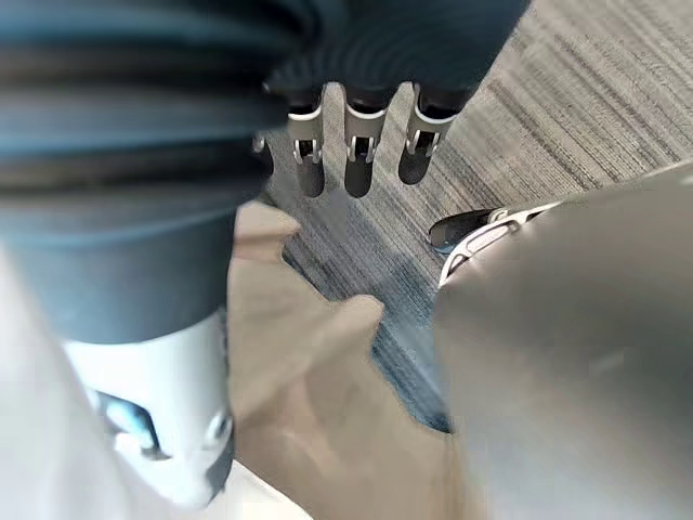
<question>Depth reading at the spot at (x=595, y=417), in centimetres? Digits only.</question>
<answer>12.0</answer>
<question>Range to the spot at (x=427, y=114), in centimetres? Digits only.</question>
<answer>12.2</answer>
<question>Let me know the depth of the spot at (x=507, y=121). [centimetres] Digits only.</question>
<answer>53.2</answer>
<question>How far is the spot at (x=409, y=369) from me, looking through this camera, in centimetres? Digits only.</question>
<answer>56.9</answer>
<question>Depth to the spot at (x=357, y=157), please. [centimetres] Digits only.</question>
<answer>16.7</answer>
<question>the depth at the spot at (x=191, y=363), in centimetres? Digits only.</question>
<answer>6.2</answer>
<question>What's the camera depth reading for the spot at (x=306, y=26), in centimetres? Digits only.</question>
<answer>5.0</answer>
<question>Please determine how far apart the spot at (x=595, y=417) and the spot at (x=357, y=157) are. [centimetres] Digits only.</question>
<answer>14.8</answer>
